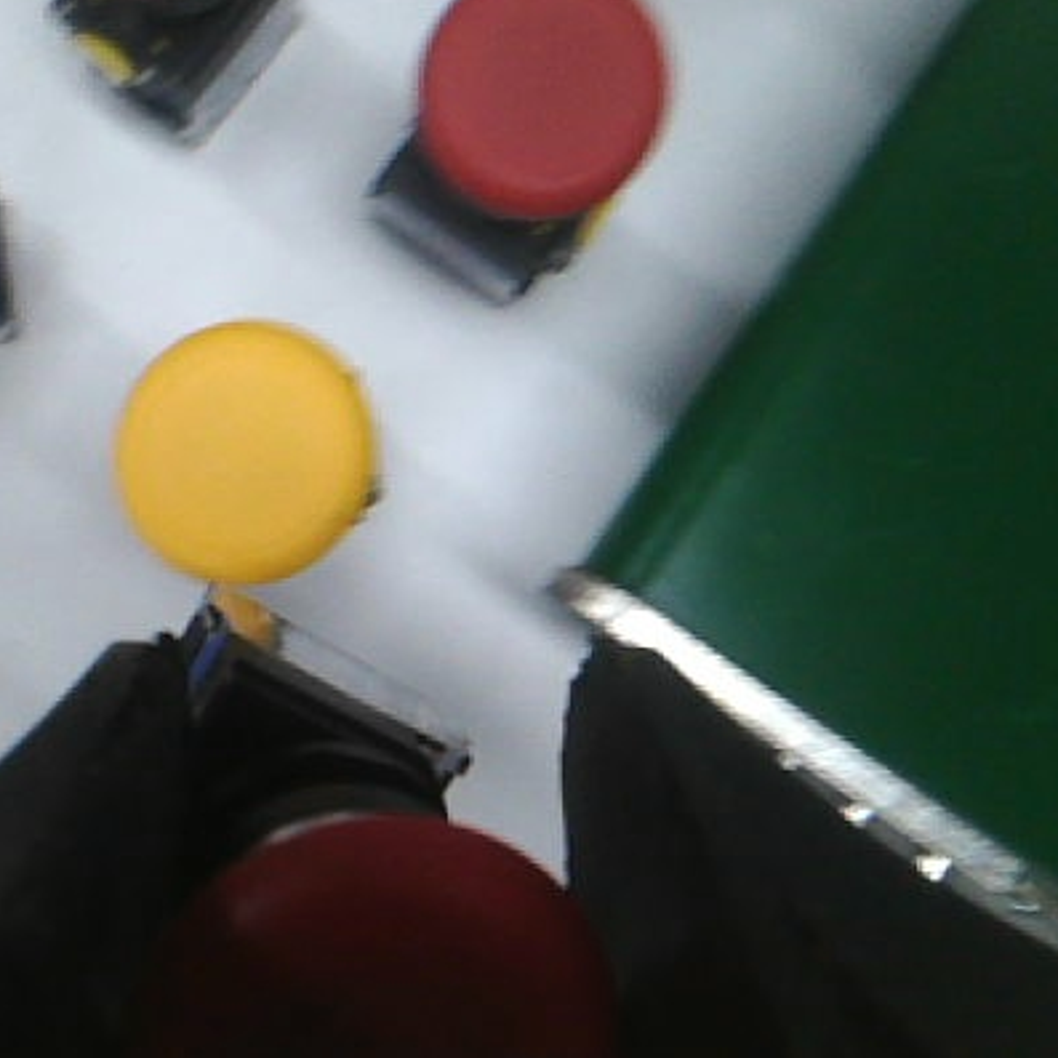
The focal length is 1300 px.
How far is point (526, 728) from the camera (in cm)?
26.2
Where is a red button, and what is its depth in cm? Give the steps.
Position in the image: (544, 65)
Edges: (422, 87), (664, 87)
Size in the image = 664 - 422 = 242 px
Physical size ~ 3.6 cm
Depth = focal length * physical size / size in the image = 1300 * 3.6 / 242 = 19.3 cm
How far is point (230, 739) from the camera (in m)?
0.134
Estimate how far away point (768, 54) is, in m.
0.270
